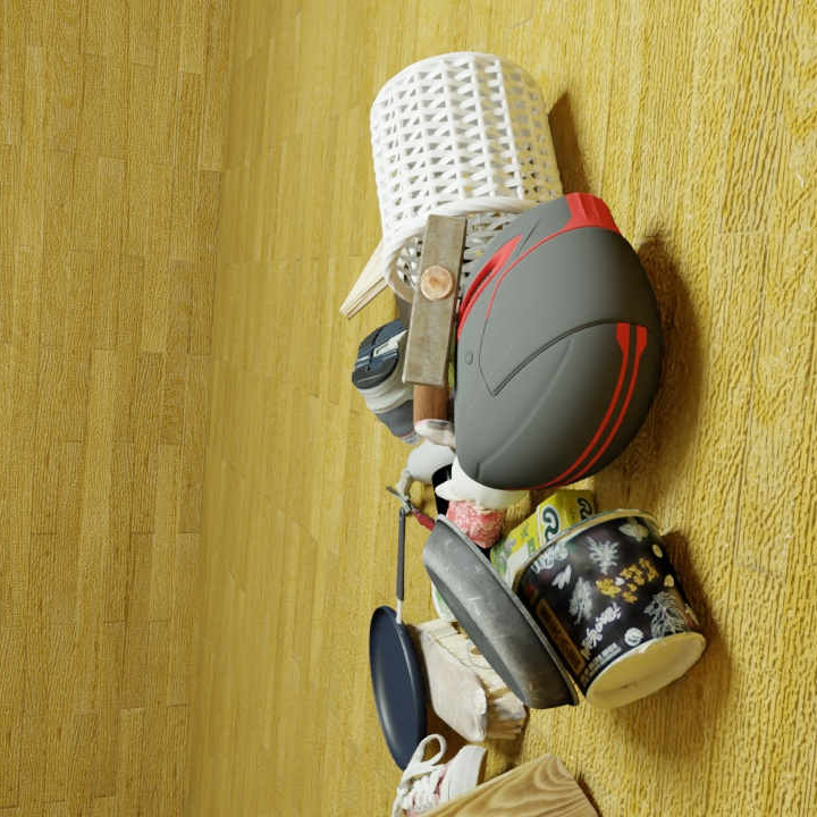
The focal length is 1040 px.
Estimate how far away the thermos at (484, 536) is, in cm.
115.3
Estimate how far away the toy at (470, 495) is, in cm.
105.2
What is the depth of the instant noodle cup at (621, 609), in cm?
83.5
